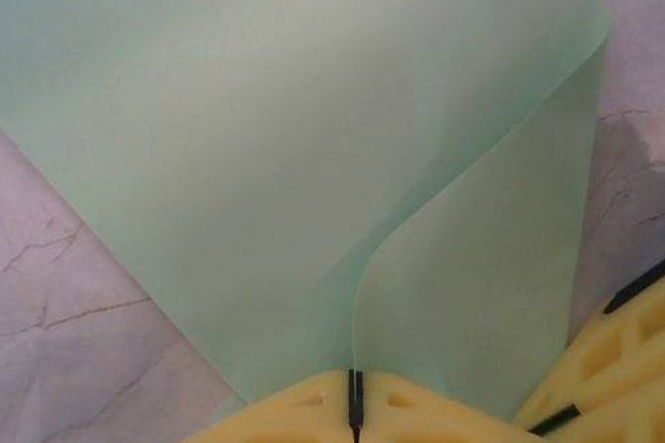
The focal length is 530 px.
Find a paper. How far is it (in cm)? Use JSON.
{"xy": [248, 72], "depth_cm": 9.0}
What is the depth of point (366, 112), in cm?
9.5
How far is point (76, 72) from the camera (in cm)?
8.3
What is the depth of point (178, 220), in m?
0.09
